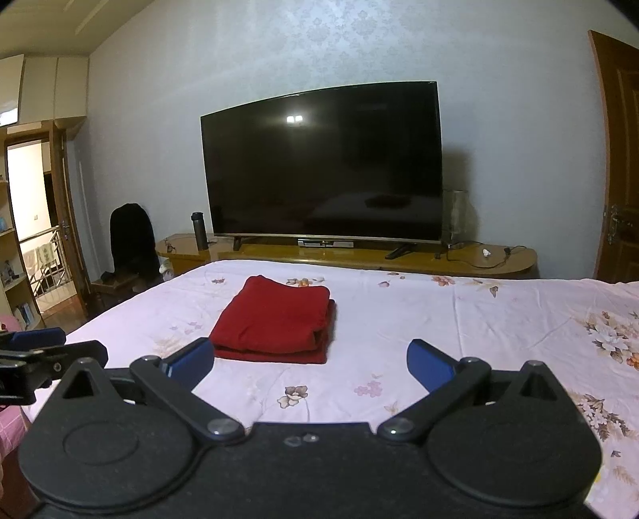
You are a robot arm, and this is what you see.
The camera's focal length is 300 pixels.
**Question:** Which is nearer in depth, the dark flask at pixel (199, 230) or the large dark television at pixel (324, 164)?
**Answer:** The large dark television

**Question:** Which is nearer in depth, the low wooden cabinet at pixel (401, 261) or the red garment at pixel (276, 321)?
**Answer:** The red garment

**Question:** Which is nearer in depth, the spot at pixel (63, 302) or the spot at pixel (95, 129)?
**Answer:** The spot at pixel (95, 129)

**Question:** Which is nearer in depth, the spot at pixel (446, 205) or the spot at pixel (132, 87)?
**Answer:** The spot at pixel (446, 205)

